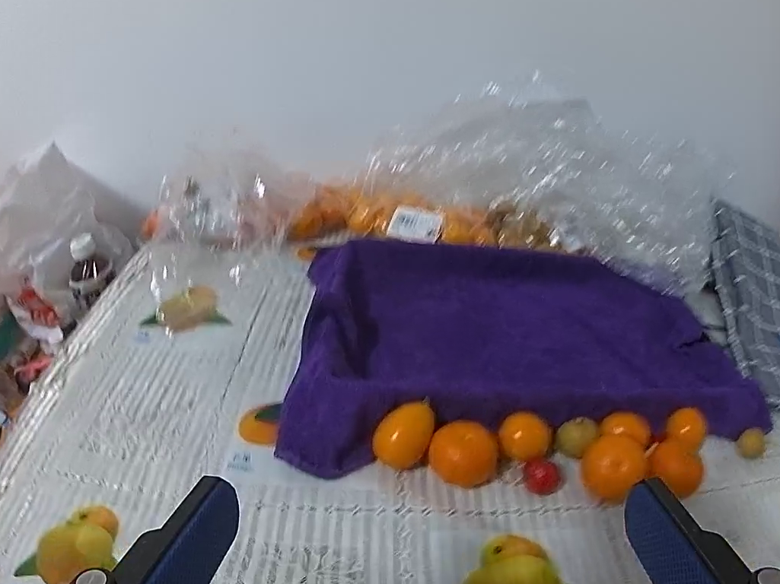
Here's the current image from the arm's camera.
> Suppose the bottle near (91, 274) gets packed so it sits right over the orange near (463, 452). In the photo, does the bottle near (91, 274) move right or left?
right
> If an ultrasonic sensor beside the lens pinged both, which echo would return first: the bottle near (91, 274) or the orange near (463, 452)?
the orange
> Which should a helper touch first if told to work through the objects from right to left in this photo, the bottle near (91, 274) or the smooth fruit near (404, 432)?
the smooth fruit
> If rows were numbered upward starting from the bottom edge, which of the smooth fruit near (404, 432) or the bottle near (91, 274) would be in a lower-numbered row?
the smooth fruit
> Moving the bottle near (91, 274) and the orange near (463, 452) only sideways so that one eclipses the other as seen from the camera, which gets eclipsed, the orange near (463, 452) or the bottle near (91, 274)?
the bottle
